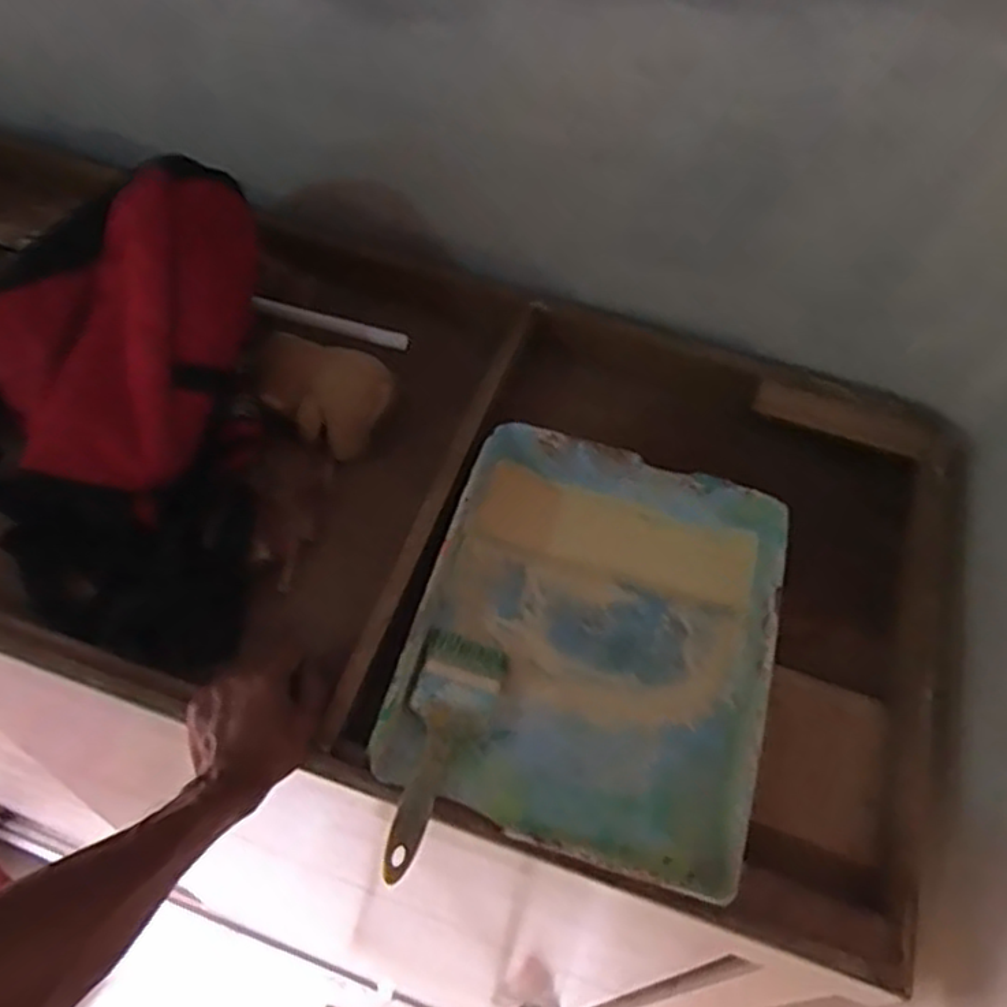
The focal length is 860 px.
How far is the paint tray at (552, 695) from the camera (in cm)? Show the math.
Opposite edges: (577, 439), (577, 860)
Real size ≈ 35.8 cm
Size in pixels = 860 − 439 = 421 px
Distance = focal length × real size / size in pixels = 860 × 35.8 / 421 = 73.1 cm
